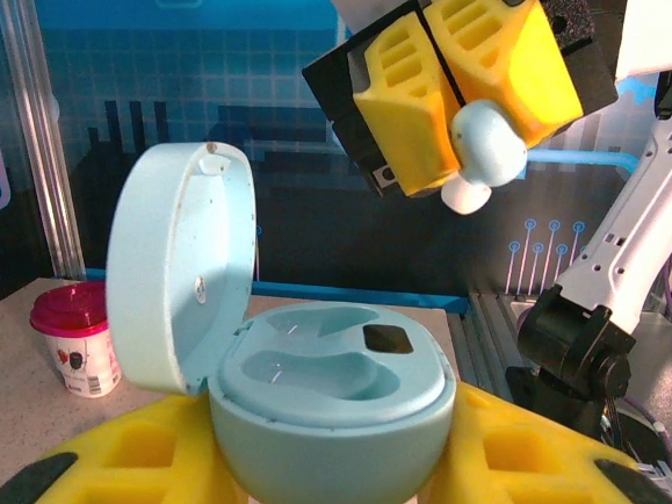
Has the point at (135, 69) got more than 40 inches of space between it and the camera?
no
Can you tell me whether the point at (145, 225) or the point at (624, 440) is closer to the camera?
the point at (145, 225)
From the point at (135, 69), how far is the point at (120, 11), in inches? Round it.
approximately 3 inches
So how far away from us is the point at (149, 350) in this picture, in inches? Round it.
approximately 3 inches
